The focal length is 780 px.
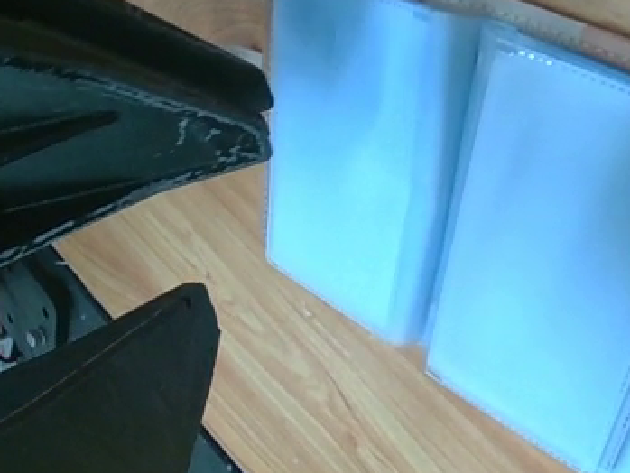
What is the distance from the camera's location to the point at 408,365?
9.40 inches

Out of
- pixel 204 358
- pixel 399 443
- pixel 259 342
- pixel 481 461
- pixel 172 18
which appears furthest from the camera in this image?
pixel 259 342

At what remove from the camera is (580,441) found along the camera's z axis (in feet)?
0.595

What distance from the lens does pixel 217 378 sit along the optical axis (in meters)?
0.335

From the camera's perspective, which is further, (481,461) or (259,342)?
(259,342)

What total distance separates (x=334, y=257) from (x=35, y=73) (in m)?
0.095

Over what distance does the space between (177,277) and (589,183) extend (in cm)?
21.0

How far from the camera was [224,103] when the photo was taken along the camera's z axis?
7.16 inches

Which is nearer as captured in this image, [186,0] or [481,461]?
[481,461]

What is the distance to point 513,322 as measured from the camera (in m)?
0.187

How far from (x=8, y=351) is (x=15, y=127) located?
13.72 inches

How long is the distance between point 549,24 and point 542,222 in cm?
4.5

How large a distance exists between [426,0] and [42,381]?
0.124 meters

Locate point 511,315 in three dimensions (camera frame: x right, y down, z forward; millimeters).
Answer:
(49, 19, 187)

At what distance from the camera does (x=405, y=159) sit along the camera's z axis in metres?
0.197

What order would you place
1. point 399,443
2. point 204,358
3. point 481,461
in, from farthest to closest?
point 399,443, point 481,461, point 204,358

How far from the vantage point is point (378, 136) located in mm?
201

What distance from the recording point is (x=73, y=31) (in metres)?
0.180

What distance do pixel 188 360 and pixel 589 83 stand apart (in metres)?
0.095

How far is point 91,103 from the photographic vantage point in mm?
176

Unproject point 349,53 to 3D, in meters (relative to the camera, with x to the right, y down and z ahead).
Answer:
(0.009, -0.047, 0.197)

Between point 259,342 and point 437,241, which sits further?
point 259,342

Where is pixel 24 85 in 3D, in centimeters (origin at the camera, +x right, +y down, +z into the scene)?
(-5.9, -3.1, 17.0)
